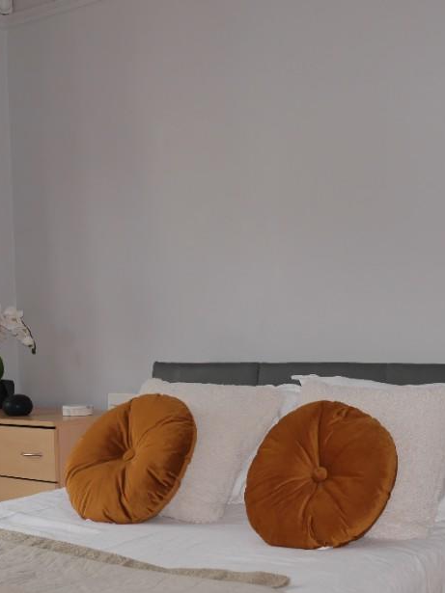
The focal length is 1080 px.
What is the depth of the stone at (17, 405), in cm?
372.4
